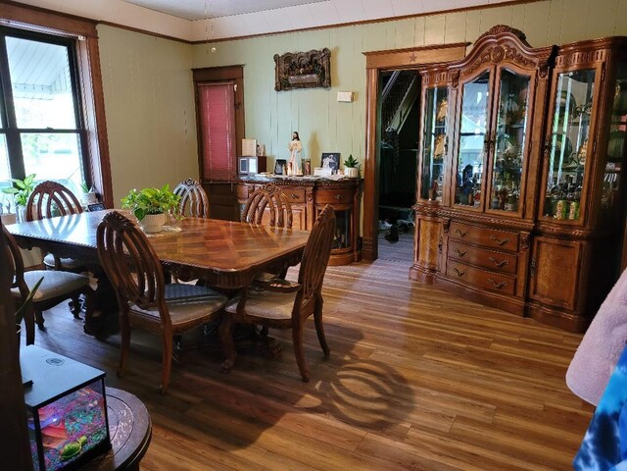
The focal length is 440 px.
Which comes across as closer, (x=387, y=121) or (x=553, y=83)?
(x=553, y=83)

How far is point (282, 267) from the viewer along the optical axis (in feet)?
8.52

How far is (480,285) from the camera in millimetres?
3752

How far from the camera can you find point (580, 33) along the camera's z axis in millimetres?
3725

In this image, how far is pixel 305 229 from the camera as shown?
4.89 m

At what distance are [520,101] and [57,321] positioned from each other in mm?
3999

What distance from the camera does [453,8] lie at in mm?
4188

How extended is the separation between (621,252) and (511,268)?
778mm

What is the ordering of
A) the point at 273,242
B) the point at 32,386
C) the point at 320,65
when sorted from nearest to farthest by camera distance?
the point at 32,386
the point at 273,242
the point at 320,65

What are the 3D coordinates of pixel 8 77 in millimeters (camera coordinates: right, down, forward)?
(-2793, -1448, 4020)

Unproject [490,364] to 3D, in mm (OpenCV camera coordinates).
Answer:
(1103, 803, 2738)

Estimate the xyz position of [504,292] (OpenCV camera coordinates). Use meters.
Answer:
(1.57, 0.47, 3.62)

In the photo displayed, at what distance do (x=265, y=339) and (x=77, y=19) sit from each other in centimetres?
372

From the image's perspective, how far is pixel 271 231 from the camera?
309 centimetres

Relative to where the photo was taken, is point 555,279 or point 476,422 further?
point 555,279

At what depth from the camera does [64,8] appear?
4191 mm

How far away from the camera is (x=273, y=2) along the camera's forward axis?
471 centimetres

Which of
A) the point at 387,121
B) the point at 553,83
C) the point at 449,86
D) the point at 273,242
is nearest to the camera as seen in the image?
the point at 273,242

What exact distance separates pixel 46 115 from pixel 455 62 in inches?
156

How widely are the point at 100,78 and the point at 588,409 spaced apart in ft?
16.4

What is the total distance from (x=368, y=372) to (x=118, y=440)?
1.75 m

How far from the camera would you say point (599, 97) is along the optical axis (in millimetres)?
3041

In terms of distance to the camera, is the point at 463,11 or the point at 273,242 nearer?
the point at 273,242
